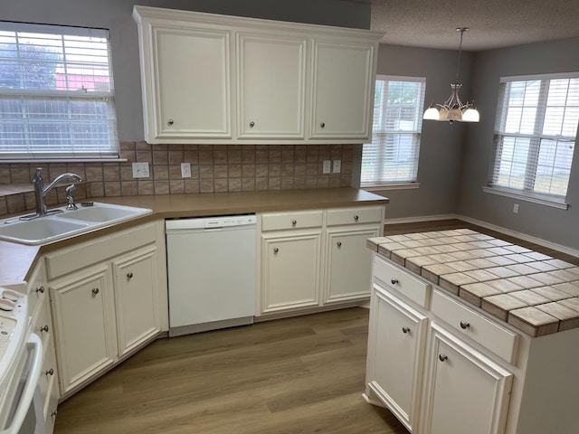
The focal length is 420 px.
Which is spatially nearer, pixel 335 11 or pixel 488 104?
pixel 335 11

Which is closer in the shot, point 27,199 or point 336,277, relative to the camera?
point 27,199

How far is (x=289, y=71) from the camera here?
308 centimetres

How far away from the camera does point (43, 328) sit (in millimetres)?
1900

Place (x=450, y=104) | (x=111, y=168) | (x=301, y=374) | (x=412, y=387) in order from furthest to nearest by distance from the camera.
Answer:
(x=450, y=104) → (x=111, y=168) → (x=301, y=374) → (x=412, y=387)

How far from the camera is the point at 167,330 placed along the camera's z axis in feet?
9.56

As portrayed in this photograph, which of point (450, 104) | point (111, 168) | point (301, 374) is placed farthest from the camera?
point (450, 104)

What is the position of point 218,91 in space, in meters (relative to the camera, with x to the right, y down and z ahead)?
(-0.49, -0.87, 2.93)

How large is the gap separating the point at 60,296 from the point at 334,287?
191 centimetres

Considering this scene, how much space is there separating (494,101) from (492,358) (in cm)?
520

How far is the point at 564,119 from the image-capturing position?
4.95 meters

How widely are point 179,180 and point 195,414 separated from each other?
172cm

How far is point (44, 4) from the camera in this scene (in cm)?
272

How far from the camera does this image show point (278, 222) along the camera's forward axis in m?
2.98

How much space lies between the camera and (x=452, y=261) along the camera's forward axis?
186cm

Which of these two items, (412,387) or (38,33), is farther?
(38,33)

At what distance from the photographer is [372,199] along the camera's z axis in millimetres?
3219

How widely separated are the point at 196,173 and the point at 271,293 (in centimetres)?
109

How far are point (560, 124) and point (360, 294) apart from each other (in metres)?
3.54

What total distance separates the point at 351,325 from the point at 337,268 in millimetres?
437

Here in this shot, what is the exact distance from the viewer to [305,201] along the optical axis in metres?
3.08

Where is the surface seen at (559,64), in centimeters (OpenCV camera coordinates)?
(315, -178, 493)

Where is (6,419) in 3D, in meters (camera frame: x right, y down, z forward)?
(-0.65, 0.47, 0.98)
